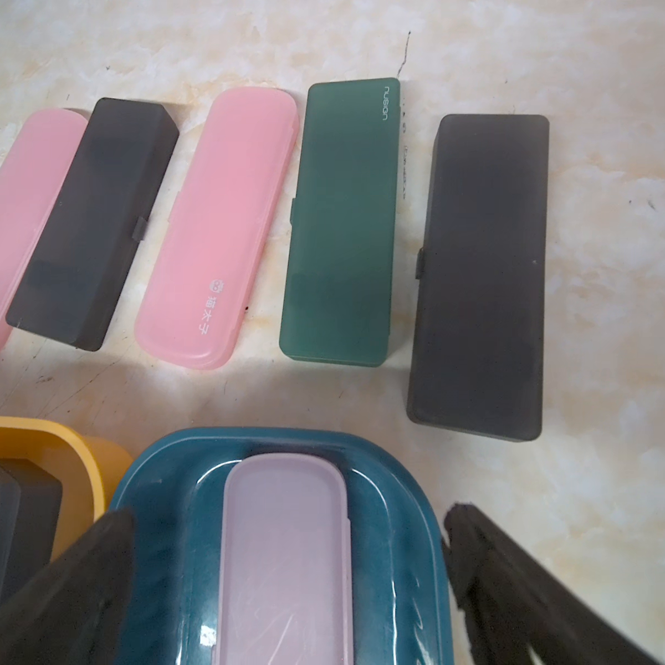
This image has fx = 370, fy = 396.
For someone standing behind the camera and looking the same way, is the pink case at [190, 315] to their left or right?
Left

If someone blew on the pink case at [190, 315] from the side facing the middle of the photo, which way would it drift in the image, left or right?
Left

